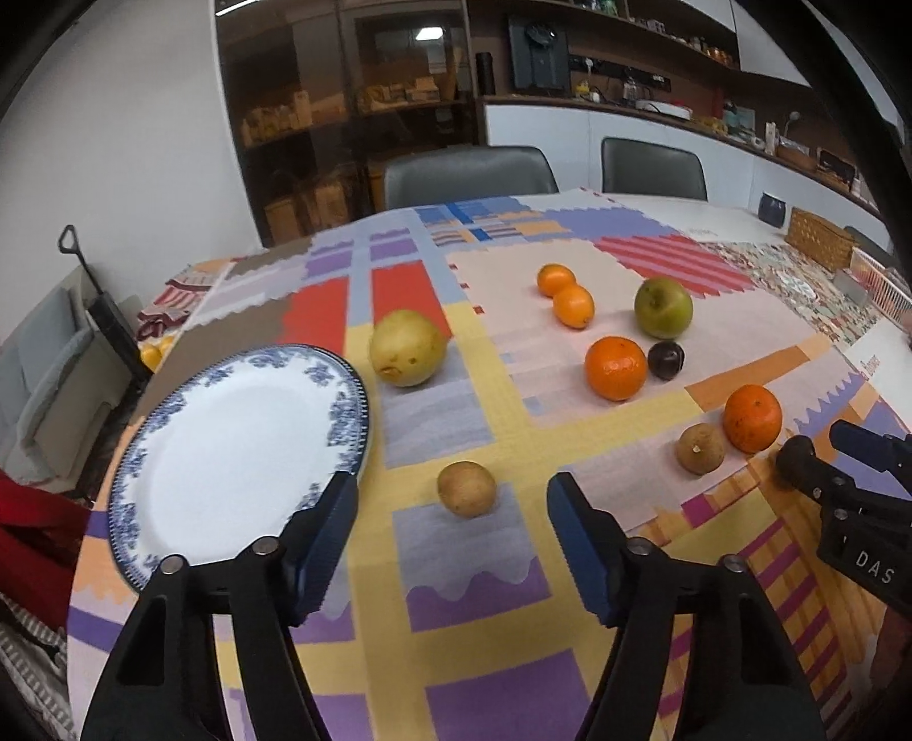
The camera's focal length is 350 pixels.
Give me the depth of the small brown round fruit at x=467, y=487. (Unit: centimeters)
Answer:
14.7 cm.
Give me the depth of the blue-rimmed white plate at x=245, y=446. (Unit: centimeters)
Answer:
19.6 cm.
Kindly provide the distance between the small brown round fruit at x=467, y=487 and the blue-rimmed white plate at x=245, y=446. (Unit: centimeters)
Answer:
14.9 cm.
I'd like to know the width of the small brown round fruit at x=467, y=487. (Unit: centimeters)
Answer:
2.6 cm.
